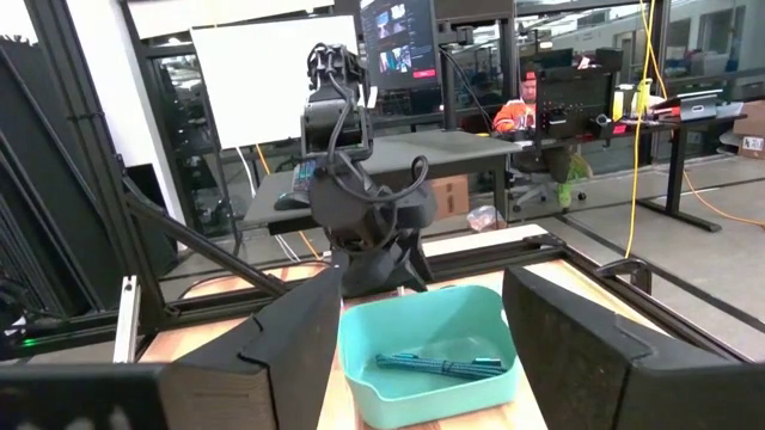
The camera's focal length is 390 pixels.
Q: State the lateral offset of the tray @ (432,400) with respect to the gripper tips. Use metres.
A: Maybe 0.03 metres right.
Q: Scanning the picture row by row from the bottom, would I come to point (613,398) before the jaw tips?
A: Yes.
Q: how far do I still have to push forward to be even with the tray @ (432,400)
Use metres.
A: 0.20 metres more.
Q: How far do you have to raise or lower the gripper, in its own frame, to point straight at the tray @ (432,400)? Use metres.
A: It's 0.25 metres down.
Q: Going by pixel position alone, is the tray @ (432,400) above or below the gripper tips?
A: The tray @ (432,400) appears below the gripper tips in the picture.
